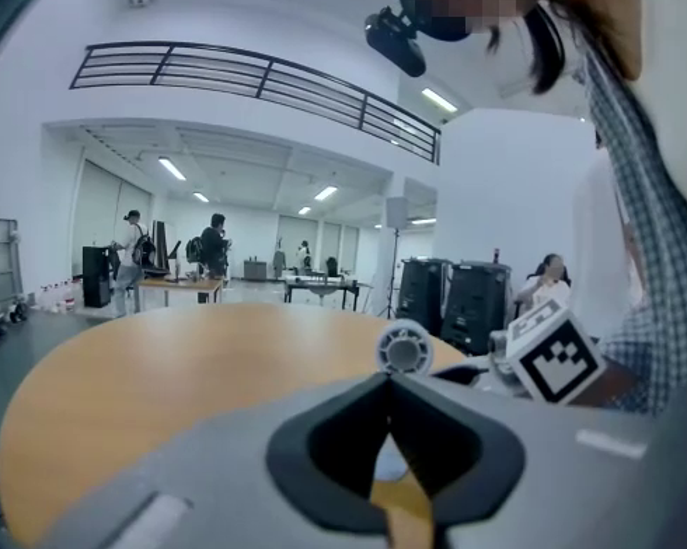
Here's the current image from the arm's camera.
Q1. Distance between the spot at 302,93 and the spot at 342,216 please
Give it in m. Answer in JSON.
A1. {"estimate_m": 2.731}

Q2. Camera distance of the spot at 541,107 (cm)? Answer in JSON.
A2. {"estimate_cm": 267.4}

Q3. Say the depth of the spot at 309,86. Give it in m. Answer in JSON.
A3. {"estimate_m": 2.136}

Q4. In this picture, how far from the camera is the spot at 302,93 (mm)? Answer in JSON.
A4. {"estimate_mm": 2140}

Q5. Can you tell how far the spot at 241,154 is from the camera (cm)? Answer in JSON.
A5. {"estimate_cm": 265.3}

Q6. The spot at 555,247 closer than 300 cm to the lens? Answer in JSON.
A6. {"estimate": true}

